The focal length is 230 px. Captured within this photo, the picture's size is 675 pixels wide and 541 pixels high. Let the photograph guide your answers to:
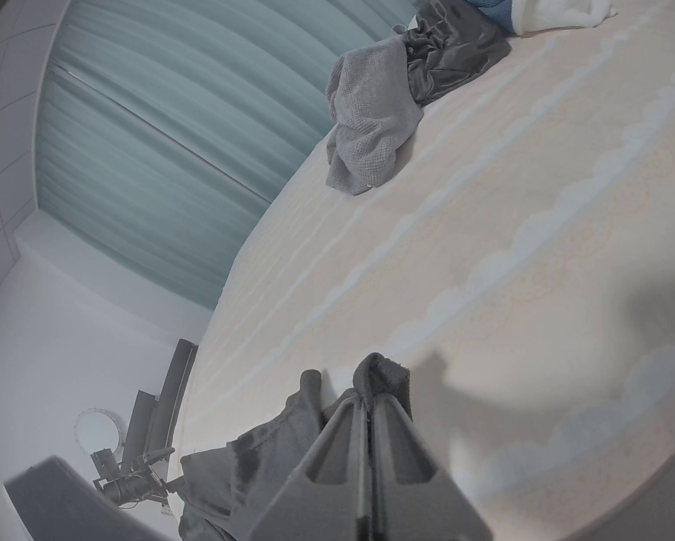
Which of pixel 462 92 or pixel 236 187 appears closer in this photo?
pixel 462 92

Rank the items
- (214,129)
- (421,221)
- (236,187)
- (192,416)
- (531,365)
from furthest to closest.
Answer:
(236,187)
(214,129)
(192,416)
(421,221)
(531,365)

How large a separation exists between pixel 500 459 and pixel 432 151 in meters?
0.229

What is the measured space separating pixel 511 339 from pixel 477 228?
66 millimetres

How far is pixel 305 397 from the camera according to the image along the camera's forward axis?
0.146m

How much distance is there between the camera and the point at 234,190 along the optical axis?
1.503m

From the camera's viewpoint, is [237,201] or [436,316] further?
[237,201]

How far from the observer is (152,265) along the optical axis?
1.958m

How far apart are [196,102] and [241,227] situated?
93.1 cm

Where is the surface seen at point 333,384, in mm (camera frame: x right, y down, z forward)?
(-4, 78, 145)

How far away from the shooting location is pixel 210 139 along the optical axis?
125.7 cm

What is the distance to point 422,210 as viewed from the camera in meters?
0.160

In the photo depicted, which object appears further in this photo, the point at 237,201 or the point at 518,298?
the point at 237,201

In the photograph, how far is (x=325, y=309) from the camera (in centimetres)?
20.3

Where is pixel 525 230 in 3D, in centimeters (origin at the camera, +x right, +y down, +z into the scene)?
(9.0, -2.0, 8.7)

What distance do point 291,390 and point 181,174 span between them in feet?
5.948

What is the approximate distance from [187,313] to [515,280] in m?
2.810

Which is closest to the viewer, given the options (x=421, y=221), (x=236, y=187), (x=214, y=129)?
(x=421, y=221)

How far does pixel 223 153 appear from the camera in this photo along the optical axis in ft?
4.346

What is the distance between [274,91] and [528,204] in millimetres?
1478

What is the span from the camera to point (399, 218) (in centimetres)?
17.9

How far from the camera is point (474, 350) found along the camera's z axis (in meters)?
0.085

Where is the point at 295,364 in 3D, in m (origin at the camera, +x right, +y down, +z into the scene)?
(-0.040, 0.086, 0.200)
